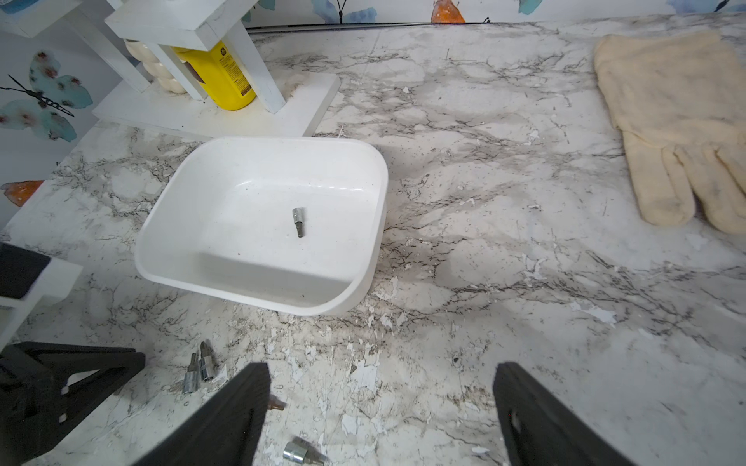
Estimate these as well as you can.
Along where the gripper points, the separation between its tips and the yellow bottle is 32.1 centimetres.
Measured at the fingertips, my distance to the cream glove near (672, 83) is 41.8 centimetres.
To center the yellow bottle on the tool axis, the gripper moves 20.9 centimetres to the left and 11.4 centimetres up.
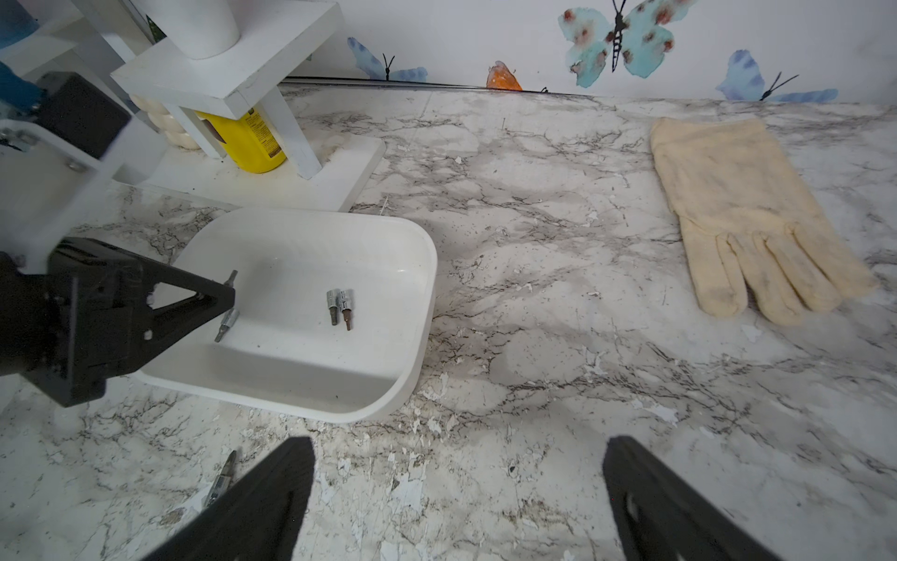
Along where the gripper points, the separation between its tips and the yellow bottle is 32.5 centimetres.
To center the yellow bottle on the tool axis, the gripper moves 23.9 centimetres to the left and 6.4 centimetres up.
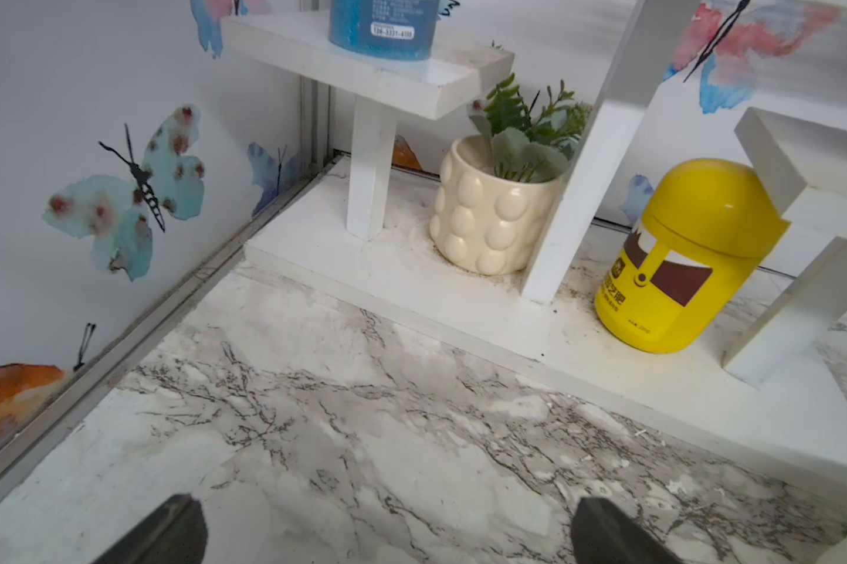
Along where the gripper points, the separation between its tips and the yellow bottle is 16.2 centimetres.
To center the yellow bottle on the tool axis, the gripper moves 19.1 centimetres to the right and 1.2 centimetres up.
